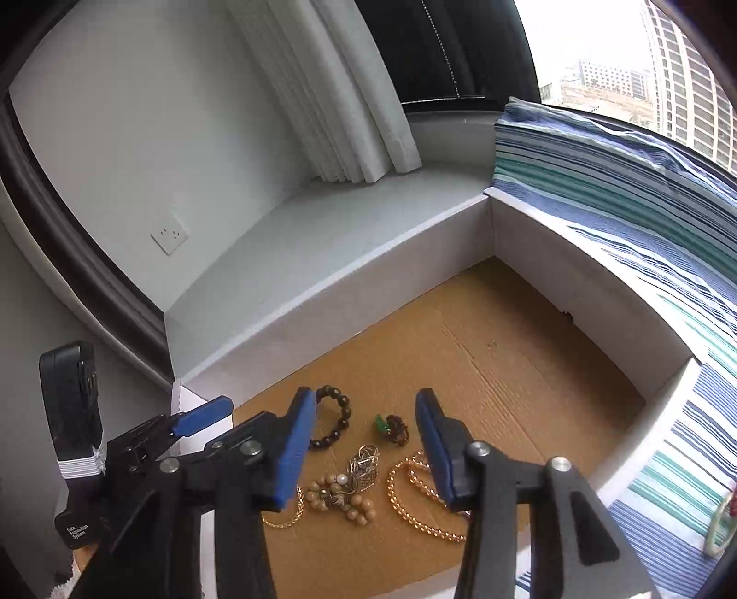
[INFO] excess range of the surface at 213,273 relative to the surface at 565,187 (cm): 33.1
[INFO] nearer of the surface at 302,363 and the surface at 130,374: surface at 302,363
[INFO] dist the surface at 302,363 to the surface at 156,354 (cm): 52.9
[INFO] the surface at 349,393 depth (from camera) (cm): 32.3
